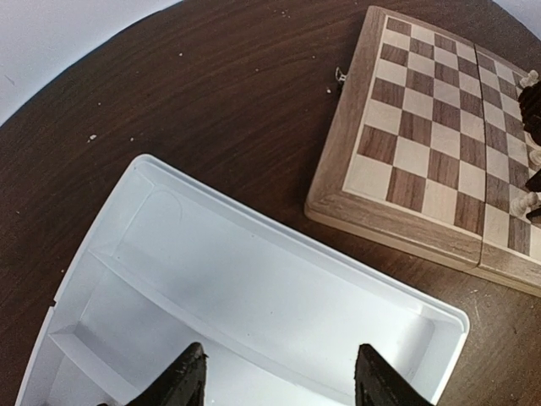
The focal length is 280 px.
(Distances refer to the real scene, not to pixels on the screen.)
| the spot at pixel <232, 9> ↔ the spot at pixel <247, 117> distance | 20.1 cm |
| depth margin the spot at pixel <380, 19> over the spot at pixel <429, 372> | 11.6 cm |
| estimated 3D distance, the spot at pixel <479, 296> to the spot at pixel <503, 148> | 14.1 cm |
